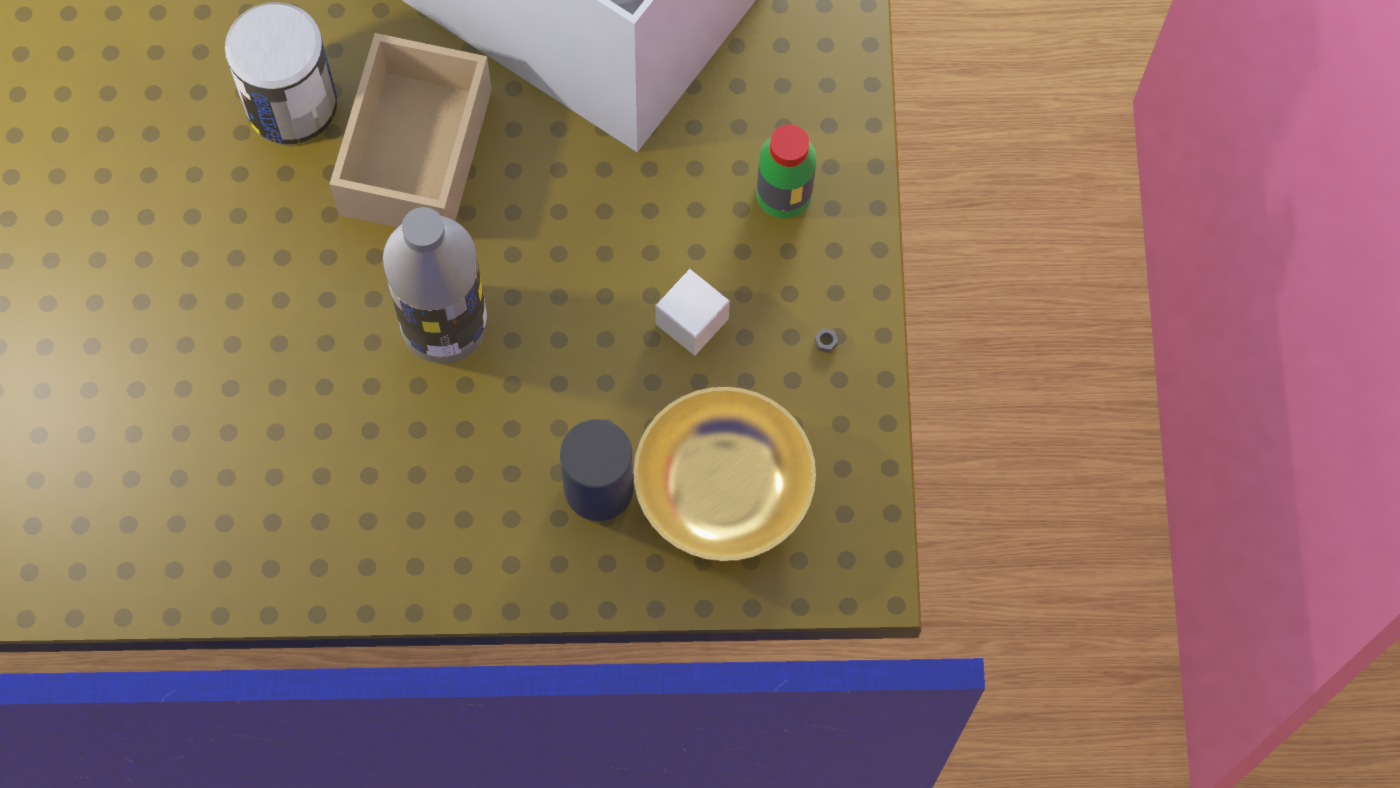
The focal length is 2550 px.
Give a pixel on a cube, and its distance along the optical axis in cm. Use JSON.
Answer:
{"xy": [692, 312], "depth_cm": 196.7}

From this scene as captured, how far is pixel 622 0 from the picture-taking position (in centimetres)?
196.8

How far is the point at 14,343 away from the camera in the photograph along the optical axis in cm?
199.5

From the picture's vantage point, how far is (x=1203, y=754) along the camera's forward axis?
2548 millimetres

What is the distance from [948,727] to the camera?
1753 millimetres

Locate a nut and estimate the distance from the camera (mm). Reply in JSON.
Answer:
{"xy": [827, 334], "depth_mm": 2002}

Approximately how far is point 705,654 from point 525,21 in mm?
890

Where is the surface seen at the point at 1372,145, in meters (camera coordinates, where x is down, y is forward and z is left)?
(-0.187, 1.925, -0.507)

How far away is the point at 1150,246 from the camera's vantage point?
9.124 feet

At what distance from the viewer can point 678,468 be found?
1.962m

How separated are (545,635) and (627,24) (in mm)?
460

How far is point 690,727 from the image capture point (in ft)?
5.696

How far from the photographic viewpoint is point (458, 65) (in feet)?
6.659

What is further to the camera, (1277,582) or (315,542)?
(1277,582)

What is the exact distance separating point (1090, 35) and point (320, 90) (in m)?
1.177

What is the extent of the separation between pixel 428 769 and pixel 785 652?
849 mm

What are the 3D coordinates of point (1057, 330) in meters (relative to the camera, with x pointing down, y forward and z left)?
(-0.069, 2.778, -0.389)

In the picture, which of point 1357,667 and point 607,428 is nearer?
point 607,428
